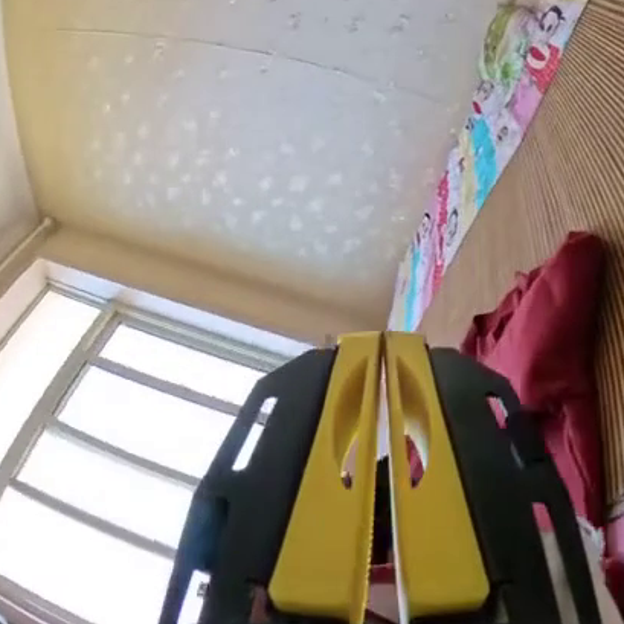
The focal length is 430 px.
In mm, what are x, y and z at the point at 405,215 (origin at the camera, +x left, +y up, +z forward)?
(-419, 446, 1914)

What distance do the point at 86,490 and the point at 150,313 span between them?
3.545 feet

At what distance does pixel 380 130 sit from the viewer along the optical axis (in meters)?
1.659

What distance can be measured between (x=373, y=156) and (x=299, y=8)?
673mm

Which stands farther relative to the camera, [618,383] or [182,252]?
[182,252]

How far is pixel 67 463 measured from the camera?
194.2 centimetres

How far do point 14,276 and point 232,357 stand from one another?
1.456 meters

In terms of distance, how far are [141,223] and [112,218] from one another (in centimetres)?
21.5

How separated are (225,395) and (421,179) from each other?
4.991 feet

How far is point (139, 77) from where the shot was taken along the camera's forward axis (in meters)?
1.760

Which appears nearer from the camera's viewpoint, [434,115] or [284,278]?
[434,115]

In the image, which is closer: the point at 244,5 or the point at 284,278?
the point at 244,5

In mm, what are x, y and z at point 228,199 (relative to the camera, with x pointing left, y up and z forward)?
(430, 567, 2130)

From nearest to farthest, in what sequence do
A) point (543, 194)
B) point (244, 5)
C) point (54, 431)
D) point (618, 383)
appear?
point (618, 383), point (543, 194), point (244, 5), point (54, 431)

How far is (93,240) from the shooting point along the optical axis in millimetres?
2560

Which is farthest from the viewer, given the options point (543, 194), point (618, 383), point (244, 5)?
point (244, 5)

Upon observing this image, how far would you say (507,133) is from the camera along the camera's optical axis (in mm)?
977

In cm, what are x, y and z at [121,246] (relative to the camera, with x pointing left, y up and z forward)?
(119.5, 41.5, 256.1)

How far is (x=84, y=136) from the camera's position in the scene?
2063 millimetres

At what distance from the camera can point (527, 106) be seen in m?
0.874

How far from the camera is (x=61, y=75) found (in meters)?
1.826

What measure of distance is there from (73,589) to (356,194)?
7.296ft

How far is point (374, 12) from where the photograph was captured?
1336 mm
